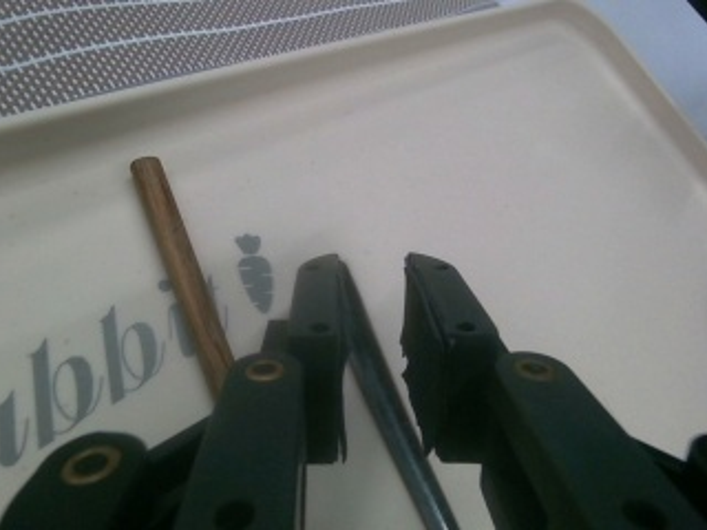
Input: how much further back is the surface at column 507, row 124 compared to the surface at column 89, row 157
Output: 0.092 m
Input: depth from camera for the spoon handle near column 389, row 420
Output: 0.115 m
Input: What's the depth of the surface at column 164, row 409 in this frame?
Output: 0.092 m
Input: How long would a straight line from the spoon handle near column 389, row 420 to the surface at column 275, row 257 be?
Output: 0.048 m
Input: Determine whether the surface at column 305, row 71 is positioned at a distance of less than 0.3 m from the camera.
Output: yes
